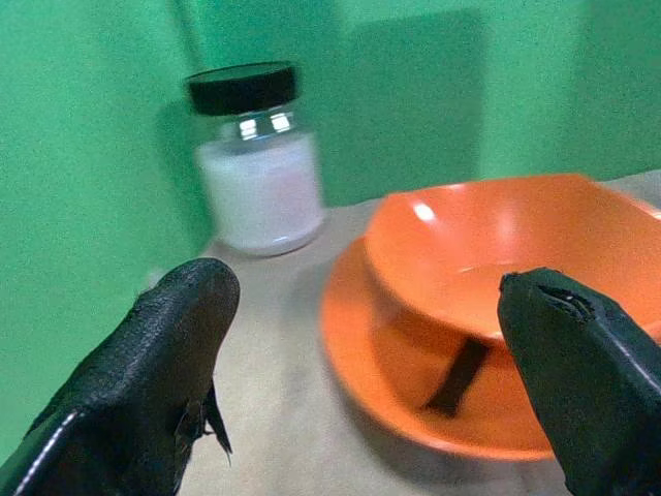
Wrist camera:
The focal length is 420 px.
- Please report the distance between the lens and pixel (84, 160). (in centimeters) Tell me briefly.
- Pixel (84, 160) appears at a camera distance of 26.4 centimeters.
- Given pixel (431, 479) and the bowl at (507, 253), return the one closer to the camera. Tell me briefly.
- From the camera's viewpoint, the closer of pixel (431, 479) and the bowl at (507, 253) is pixel (431, 479).
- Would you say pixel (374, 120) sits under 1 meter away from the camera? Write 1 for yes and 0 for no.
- 1
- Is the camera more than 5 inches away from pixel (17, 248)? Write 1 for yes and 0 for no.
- 1
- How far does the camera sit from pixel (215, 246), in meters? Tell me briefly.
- In this image, the depth of pixel (215, 246) is roughly 0.394 meters.
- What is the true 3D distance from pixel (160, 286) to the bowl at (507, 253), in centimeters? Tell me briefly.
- Measured point to point, pixel (160, 286) and the bowl at (507, 253) are 29.1 centimeters apart.
